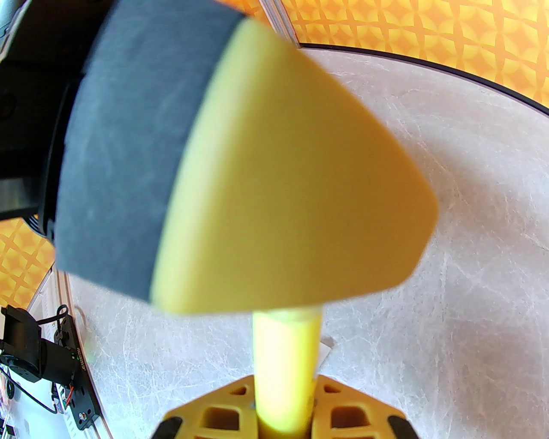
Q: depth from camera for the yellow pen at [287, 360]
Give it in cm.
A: Approx. 5.3 cm.
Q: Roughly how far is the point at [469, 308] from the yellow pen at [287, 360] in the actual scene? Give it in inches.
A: Approx. 8.2 in.
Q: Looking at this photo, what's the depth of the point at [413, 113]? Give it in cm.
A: Approx. 32.4 cm.
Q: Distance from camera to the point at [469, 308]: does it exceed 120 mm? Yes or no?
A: Yes.
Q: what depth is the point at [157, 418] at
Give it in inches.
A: Approx. 9.2 in.
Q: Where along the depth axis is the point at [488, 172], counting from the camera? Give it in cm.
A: Approx. 24.0 cm.
